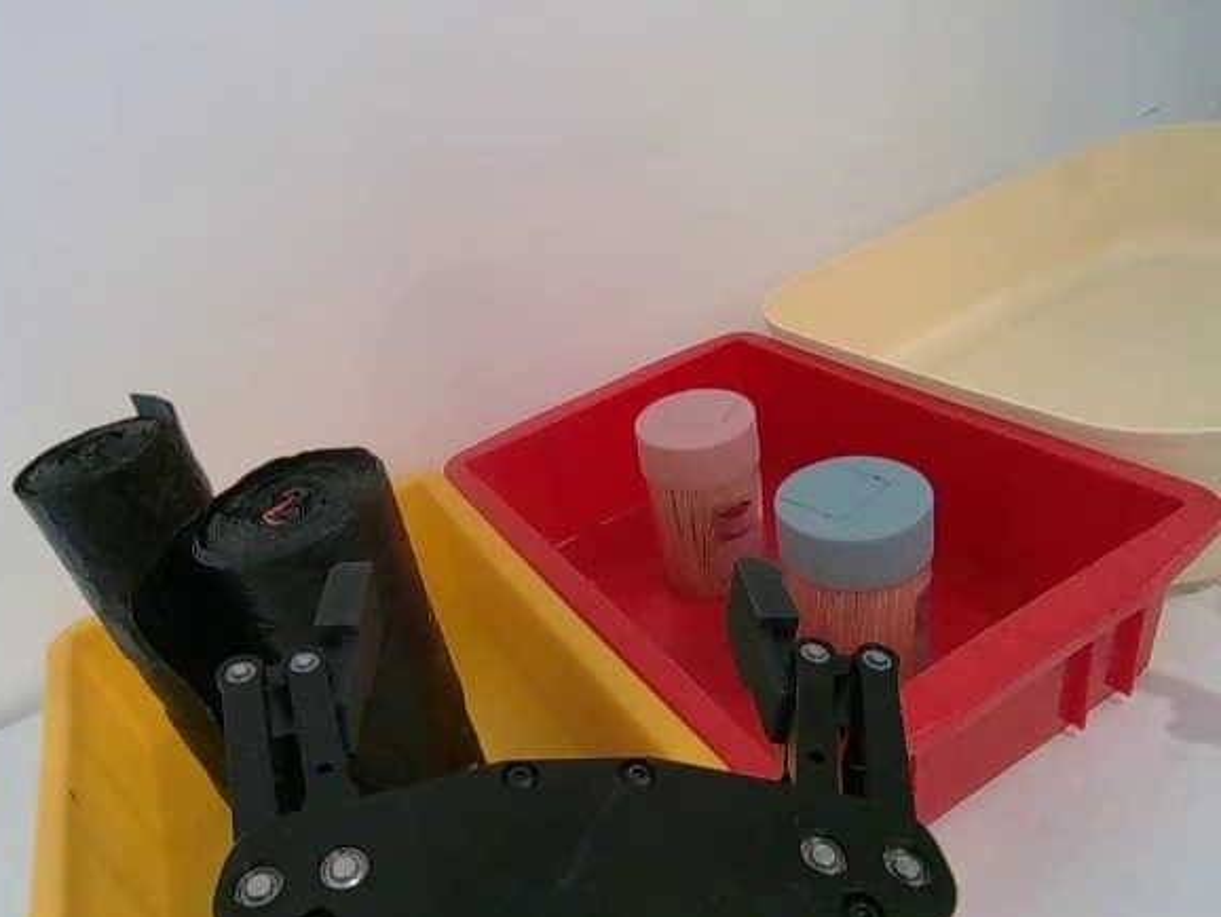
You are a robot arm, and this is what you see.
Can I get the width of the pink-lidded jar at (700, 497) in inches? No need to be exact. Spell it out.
two inches
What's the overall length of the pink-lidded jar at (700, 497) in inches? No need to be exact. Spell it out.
three inches
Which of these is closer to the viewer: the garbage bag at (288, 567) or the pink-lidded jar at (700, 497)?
the garbage bag
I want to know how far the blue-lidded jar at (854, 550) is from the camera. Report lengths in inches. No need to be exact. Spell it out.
ten inches
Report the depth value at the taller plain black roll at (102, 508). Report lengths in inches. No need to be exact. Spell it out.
nine inches
